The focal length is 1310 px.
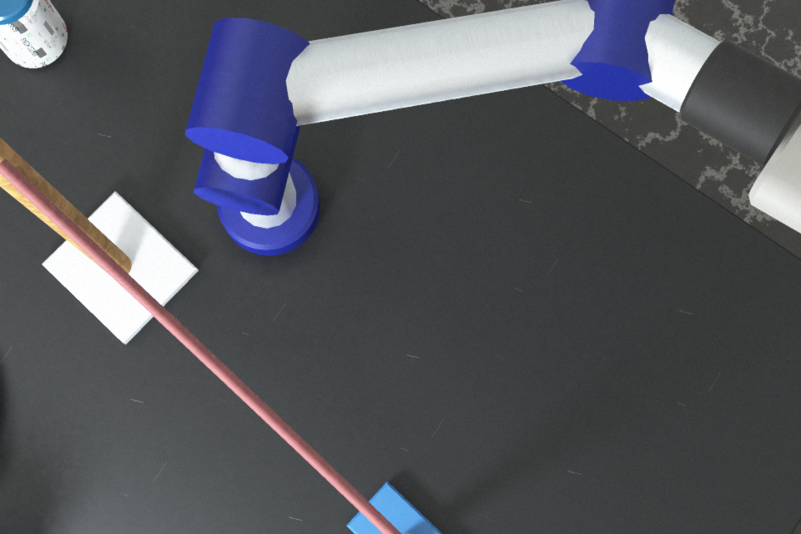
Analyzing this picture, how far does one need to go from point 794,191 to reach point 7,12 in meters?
0.698

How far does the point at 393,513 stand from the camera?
1184mm

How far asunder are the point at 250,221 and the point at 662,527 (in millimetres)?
469

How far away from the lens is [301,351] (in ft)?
4.028

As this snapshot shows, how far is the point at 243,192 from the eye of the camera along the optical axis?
1037mm

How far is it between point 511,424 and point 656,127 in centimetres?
87.5

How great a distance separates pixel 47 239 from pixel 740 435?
0.676m

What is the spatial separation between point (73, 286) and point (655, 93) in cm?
58.9

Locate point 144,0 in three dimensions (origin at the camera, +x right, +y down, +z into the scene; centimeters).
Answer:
(-25.3, -26.3, 129.6)

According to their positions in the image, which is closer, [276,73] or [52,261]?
[276,73]

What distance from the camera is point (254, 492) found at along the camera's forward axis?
1203 mm

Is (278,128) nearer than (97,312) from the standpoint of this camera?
Yes

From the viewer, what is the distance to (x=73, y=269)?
1.230 meters

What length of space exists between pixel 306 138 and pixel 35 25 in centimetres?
27.0

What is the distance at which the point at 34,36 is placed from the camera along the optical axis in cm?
121.3

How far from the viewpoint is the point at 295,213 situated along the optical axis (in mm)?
1217

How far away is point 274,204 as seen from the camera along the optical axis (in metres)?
1.057

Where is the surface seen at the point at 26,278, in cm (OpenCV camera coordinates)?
(-35.5, 1.1, 124.4)

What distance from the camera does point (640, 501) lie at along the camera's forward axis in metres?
1.199

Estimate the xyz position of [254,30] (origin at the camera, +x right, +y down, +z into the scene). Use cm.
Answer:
(-9.7, -15.7, 87.1)
